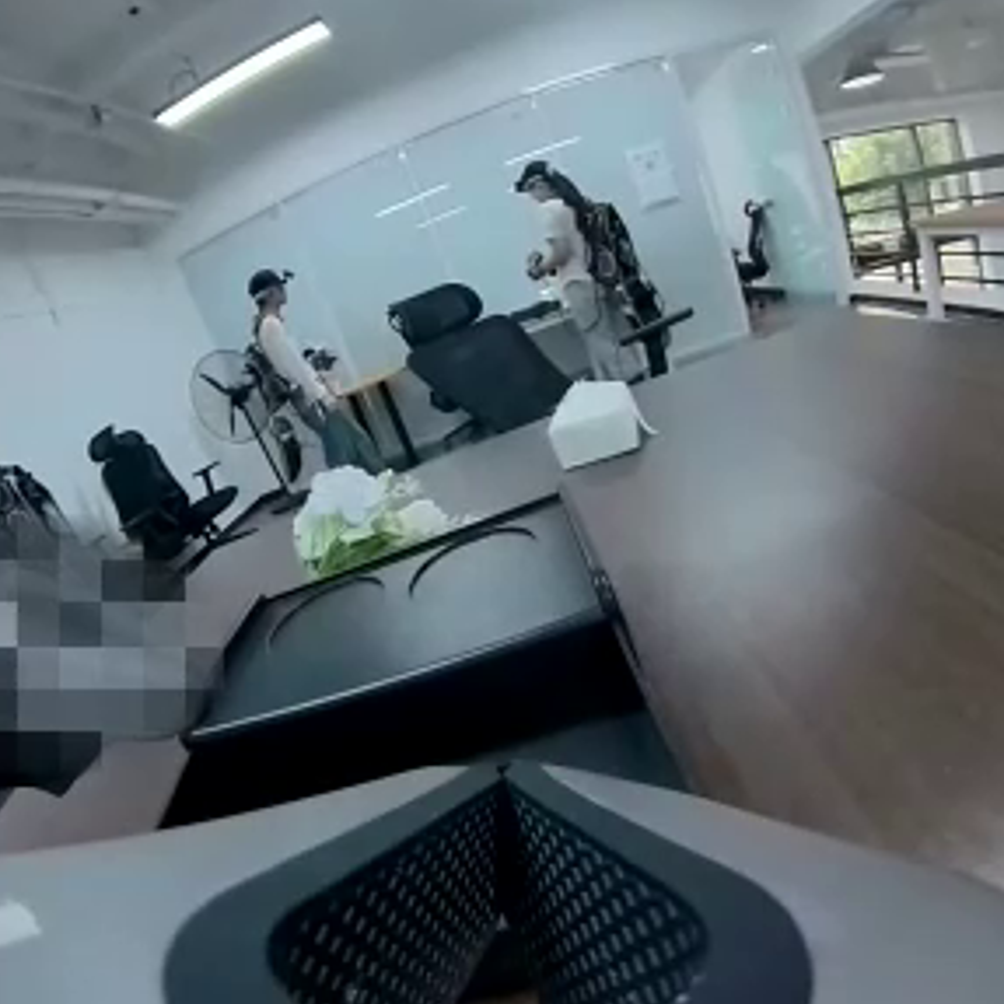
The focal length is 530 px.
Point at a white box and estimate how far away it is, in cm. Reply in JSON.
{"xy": [596, 425], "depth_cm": 57.3}
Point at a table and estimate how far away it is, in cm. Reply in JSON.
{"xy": [963, 575], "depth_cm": 23.9}
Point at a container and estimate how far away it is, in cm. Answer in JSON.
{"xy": [411, 634], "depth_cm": 27.0}
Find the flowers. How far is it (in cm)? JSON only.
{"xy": [365, 526], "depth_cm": 45.5}
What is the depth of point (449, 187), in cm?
352.3
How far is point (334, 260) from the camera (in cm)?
371.0
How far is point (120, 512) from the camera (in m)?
2.865
